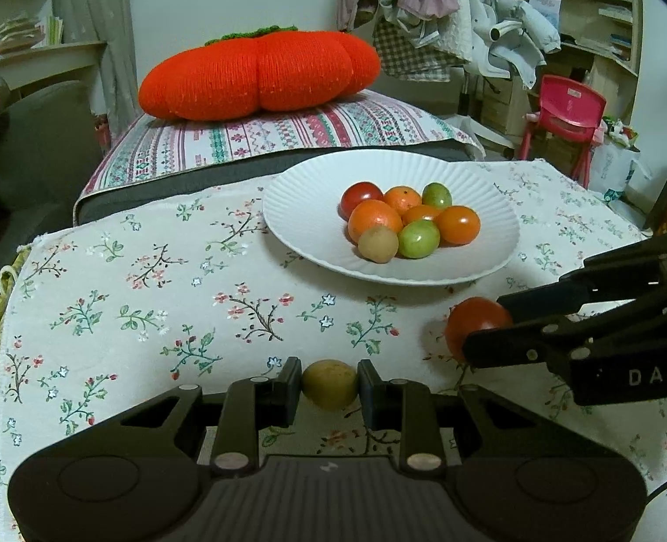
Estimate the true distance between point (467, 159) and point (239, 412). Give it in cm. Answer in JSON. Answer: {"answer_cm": 48.6}
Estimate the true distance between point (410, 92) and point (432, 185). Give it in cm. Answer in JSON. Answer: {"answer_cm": 192.9}
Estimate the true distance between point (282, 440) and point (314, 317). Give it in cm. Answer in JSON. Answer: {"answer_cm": 8.6}
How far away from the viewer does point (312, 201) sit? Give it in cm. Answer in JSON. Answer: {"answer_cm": 28.5}
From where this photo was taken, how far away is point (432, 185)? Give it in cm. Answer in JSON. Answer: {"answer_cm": 27.7}
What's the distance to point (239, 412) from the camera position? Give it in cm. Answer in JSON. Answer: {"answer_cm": 7.9}
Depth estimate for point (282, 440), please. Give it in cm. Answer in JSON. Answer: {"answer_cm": 14.8}
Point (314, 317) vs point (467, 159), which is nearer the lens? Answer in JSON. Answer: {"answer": "point (314, 317)"}
